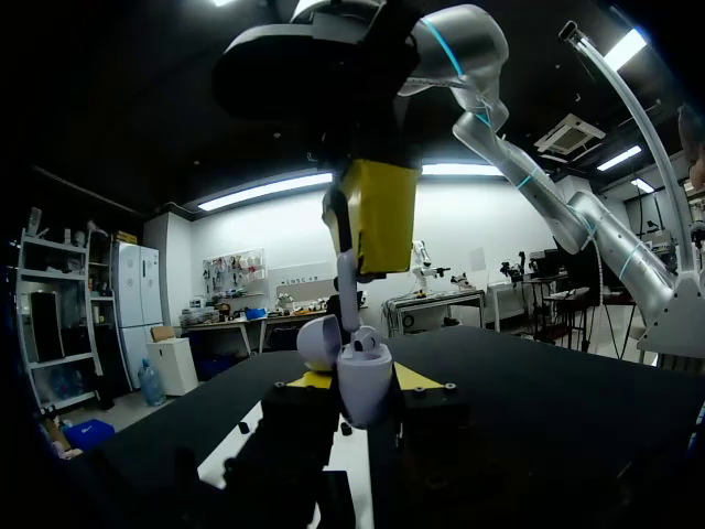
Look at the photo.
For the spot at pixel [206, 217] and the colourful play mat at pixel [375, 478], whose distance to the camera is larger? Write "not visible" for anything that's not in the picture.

not visible

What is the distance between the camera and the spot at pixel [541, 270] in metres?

That's 2.35 m.

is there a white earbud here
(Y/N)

Y

